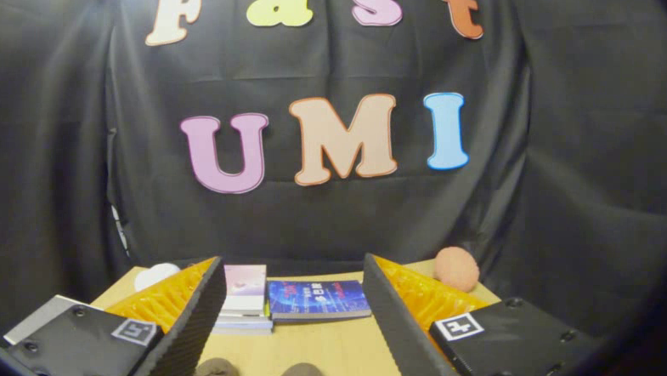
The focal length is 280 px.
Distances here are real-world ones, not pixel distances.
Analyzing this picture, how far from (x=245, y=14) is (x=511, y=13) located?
1189mm

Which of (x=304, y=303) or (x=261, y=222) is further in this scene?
(x=261, y=222)

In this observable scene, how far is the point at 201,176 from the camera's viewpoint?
898 mm

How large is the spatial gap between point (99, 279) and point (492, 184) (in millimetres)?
1621

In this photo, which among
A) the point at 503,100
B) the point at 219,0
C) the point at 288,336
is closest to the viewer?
the point at 288,336

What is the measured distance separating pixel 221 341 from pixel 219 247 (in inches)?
19.43

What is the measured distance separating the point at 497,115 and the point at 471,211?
450 millimetres

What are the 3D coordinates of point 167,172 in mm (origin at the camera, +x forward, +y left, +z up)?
(874, 591, 49)

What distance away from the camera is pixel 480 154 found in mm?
985

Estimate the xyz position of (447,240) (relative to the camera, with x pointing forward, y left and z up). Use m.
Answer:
(1.046, -0.460, -0.251)

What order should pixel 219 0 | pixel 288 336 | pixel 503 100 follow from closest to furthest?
pixel 288 336 → pixel 219 0 → pixel 503 100

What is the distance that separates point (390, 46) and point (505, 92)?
526mm

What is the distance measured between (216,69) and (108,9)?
0.626 meters

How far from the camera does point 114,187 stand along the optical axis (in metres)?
0.836

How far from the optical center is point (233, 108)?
85.0cm

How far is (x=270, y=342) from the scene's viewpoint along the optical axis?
0.548 m

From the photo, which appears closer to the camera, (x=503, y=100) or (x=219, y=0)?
(x=219, y=0)

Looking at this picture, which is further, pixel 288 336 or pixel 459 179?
pixel 459 179

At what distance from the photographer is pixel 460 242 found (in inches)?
41.88

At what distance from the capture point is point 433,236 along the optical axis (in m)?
1.038

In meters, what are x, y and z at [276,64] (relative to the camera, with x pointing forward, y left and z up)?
(0.830, 0.184, 0.471)

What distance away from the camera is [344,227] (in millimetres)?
997

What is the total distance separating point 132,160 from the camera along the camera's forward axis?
2.725ft
